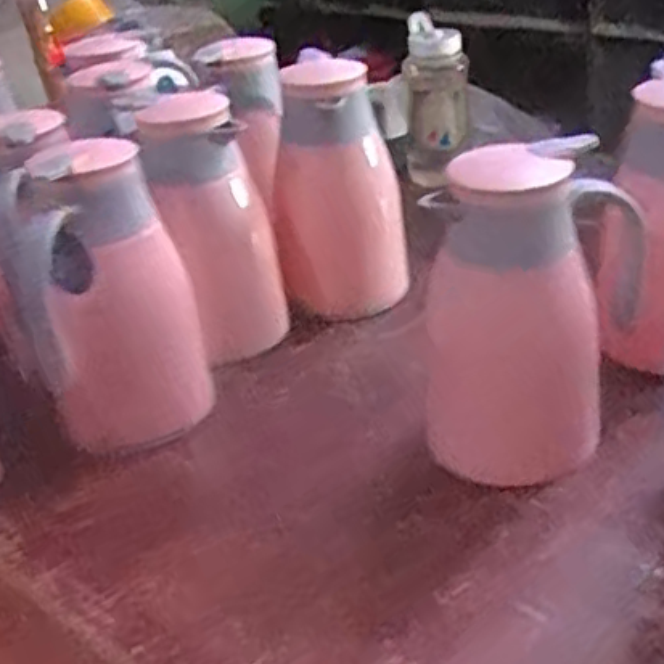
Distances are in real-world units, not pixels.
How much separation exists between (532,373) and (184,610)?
12.18 inches

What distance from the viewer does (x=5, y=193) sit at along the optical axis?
2.715 ft

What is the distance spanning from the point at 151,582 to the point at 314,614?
12.5 cm

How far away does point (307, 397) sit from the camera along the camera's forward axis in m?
0.838

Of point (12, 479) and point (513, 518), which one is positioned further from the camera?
point (12, 479)

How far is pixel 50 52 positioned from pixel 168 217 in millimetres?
546

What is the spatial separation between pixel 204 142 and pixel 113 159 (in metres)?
0.118

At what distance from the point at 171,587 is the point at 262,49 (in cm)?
60.1

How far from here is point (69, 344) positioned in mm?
762

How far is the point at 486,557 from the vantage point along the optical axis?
64.2cm

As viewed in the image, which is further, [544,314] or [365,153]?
[365,153]

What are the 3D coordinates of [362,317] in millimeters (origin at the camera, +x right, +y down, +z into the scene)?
(33, -16, 961)

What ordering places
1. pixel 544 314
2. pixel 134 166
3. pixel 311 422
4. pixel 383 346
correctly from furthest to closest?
pixel 383 346 → pixel 311 422 → pixel 134 166 → pixel 544 314

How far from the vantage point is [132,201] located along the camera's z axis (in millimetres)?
759

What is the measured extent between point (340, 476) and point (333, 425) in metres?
0.066

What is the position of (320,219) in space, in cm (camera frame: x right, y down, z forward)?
(-1.2, -12.1, 96.1)

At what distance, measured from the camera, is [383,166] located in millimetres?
933

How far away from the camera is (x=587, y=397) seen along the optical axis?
2.292 feet

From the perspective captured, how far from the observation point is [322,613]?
61.9 cm

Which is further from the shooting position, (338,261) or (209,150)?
(338,261)

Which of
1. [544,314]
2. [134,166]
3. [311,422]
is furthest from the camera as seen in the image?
[311,422]

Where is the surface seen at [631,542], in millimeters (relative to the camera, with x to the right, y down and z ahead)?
(214, 150, 637)

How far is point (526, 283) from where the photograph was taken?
0.659 meters
